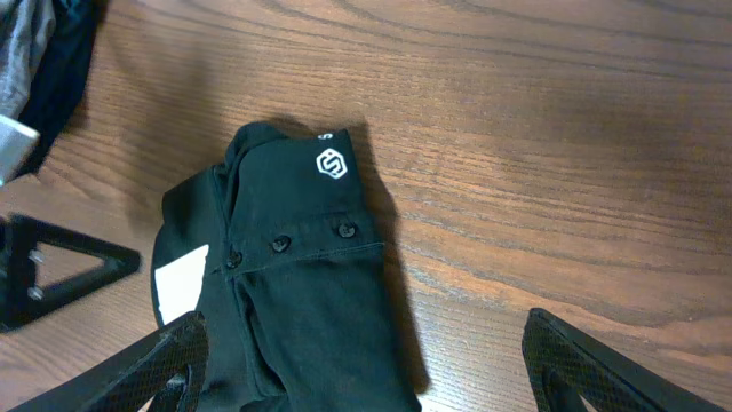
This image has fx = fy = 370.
- estimated depth of pixel (193,140): 14.3 inches
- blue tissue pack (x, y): not in frame
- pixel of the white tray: not in frame
- pixel of the small white logo: (333,164)
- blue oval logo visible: no
